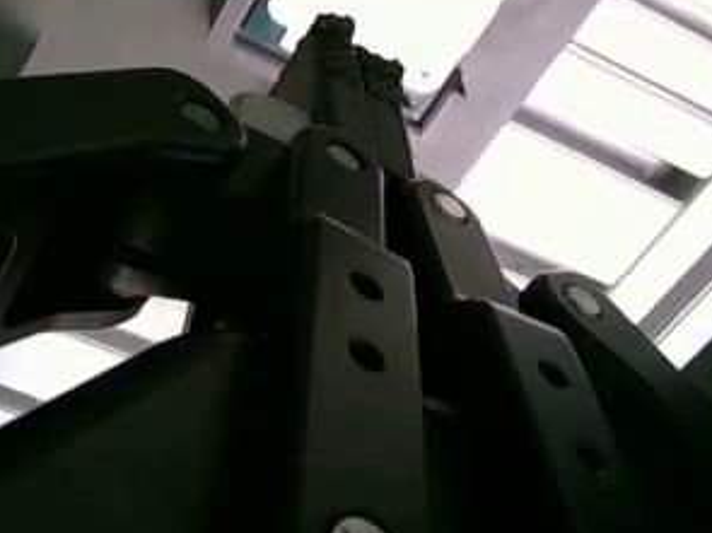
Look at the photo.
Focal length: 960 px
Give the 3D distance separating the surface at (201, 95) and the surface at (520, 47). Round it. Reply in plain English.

About 12 cm, straight-line.

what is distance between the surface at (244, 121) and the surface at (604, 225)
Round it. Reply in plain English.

16 cm

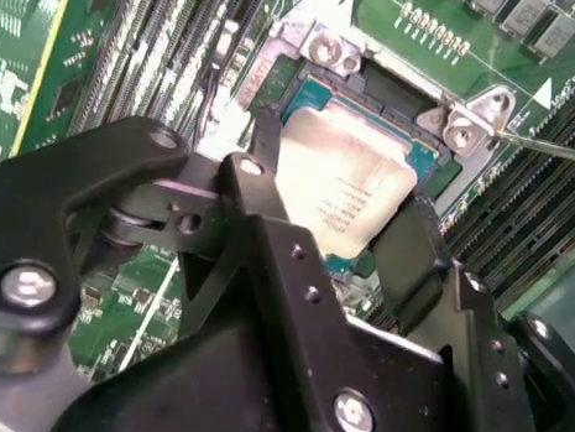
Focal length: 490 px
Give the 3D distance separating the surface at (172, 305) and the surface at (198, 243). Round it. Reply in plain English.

About 9 cm, straight-line.

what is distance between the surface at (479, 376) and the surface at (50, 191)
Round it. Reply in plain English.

8 cm

